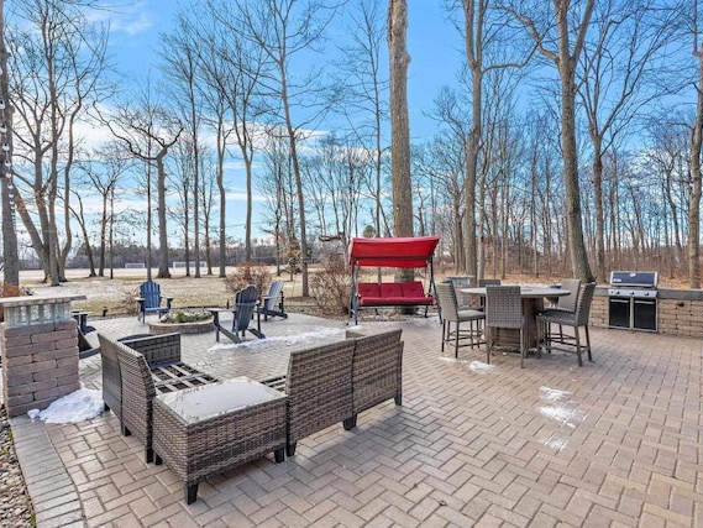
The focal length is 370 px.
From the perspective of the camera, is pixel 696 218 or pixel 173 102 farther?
pixel 173 102

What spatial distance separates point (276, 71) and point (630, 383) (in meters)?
12.6

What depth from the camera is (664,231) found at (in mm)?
23057

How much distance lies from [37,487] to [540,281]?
20.5 metres

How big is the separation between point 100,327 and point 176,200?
21.7m

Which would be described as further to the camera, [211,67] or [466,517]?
[211,67]

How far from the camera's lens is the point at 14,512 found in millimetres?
1907

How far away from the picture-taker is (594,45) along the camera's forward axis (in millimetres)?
10619

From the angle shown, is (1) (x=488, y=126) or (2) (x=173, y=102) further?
(2) (x=173, y=102)

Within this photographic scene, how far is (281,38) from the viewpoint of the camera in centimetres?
1197

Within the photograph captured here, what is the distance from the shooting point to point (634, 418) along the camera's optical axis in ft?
9.93

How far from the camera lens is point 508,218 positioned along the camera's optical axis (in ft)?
77.1

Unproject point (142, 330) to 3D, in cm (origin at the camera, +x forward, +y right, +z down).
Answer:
(681, -392, 125)

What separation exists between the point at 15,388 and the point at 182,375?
135cm

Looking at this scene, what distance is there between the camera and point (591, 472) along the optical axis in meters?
2.24

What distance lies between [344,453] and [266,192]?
87.7 ft

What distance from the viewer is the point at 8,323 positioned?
298 cm

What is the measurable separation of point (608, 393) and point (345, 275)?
6.39 metres

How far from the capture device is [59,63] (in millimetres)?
13840

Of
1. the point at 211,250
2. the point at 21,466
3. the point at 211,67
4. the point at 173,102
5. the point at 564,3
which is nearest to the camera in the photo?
the point at 21,466

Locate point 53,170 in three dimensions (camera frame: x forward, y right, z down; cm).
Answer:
(1633, -1345, -424)

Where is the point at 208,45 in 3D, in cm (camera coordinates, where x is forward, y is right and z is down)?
(1384, -545, -830)

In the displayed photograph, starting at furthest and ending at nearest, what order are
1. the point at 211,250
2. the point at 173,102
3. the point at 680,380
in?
the point at 211,250, the point at 173,102, the point at 680,380
